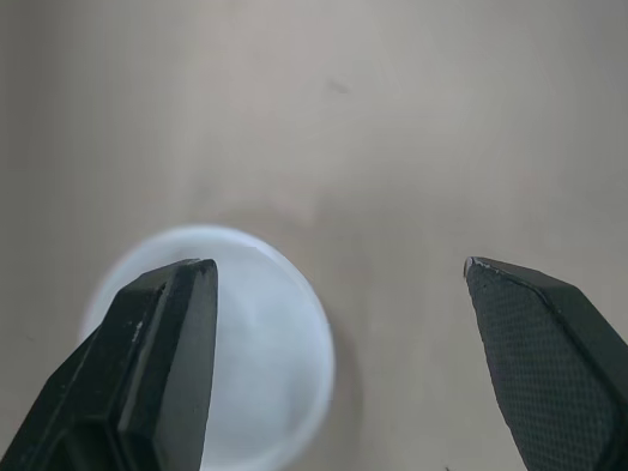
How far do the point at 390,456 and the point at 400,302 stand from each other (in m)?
0.04

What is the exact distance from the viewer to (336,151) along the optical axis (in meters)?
0.14

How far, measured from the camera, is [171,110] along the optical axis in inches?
5.59

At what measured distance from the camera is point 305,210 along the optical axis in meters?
0.14

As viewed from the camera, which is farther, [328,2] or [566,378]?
[328,2]

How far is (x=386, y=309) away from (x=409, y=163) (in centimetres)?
4.3

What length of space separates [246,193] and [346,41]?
5.7 cm

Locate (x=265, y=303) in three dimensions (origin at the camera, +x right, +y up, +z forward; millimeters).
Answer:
(-13, -18, 127)

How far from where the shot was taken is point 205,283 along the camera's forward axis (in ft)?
0.29

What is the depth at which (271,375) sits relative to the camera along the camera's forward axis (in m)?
0.12

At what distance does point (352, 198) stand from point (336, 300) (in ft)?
0.10

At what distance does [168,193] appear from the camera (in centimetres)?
13.7

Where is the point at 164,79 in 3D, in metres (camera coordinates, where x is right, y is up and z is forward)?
(-0.046, 0.049, 0.143)

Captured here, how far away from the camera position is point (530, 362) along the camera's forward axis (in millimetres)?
78

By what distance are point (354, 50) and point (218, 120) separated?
0.05 metres

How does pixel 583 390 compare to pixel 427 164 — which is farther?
pixel 427 164

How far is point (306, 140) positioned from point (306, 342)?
0.06 metres

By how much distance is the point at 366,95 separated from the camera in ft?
0.46

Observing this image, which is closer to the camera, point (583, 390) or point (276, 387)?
point (583, 390)

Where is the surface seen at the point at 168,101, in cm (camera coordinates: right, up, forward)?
(-4.5, 4.2, 14.2)

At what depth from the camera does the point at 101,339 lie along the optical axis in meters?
0.06
